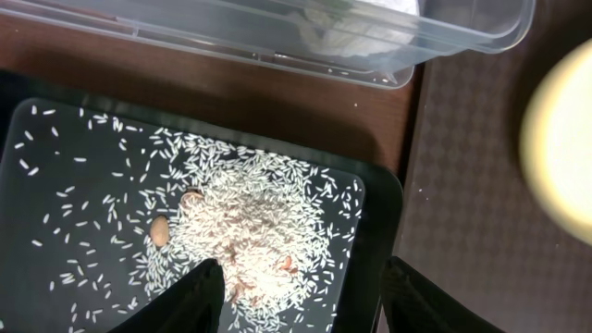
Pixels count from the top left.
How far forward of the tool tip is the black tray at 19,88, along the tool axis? 10.7 cm.
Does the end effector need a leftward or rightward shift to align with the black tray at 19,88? Left.
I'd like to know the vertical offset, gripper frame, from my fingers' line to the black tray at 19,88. 3.7 cm up.
